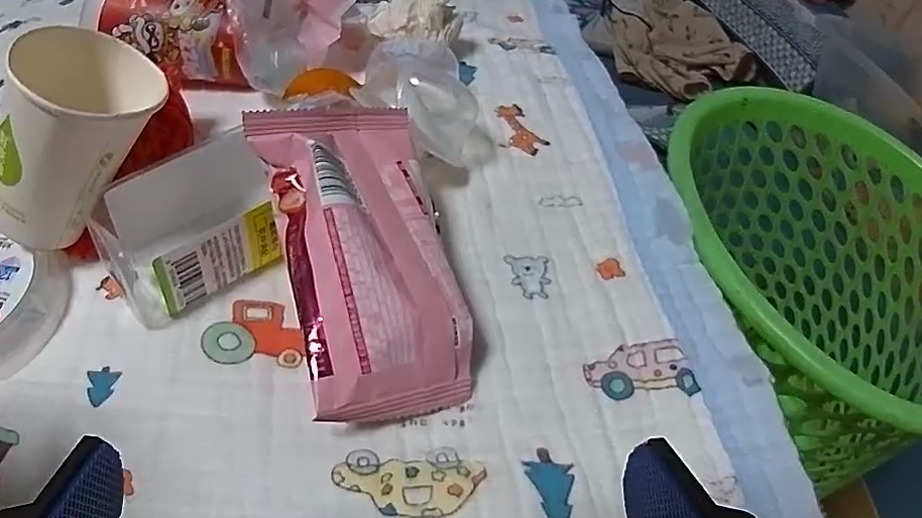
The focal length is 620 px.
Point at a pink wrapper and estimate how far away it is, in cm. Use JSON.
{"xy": [387, 325], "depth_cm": 20.4}
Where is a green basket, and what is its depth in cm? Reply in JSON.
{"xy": [858, 275], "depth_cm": 37.9}
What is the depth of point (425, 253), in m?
0.225
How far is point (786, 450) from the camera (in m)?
0.189
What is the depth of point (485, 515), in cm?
18.8
